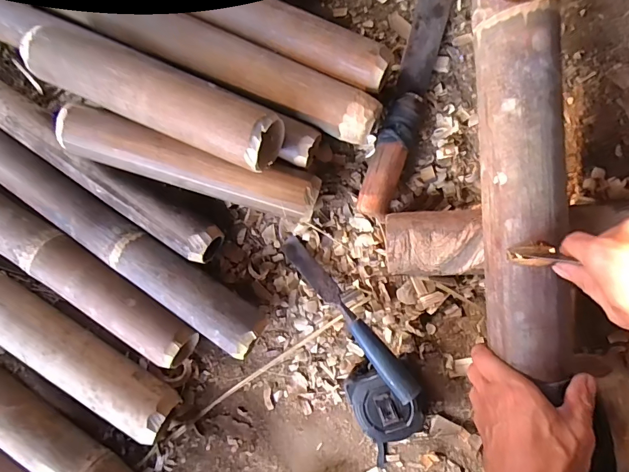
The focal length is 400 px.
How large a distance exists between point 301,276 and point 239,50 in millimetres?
267

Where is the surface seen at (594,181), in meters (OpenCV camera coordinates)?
(0.304, -0.060, 0.431)

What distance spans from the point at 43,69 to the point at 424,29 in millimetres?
409

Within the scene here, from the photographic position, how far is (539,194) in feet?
1.11

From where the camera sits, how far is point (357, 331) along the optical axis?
447 mm

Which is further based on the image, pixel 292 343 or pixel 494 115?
pixel 292 343

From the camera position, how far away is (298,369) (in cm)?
50.2

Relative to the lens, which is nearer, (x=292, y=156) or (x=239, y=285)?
(x=292, y=156)

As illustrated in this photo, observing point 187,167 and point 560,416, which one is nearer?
point 560,416

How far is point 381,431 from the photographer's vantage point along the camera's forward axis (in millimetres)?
445

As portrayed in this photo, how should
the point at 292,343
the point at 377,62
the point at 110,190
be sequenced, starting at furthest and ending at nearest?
the point at 292,343 → the point at 110,190 → the point at 377,62

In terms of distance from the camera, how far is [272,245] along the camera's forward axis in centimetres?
49.6

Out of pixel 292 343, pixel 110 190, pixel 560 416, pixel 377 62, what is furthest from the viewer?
pixel 292 343

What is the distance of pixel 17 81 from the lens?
53.8 centimetres

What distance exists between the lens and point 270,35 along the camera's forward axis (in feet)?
1.40

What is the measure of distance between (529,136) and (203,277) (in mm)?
361

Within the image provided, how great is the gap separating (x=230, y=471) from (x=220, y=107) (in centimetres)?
46.0

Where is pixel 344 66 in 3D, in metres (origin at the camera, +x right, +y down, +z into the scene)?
(0.031, -0.179, 0.417)

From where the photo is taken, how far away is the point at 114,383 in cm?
46.3

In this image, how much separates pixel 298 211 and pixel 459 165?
0.630 ft

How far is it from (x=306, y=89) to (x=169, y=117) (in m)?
0.14

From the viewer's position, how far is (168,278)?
1.471 ft

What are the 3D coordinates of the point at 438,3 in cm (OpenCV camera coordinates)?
(13.8, -25.8, 44.0)
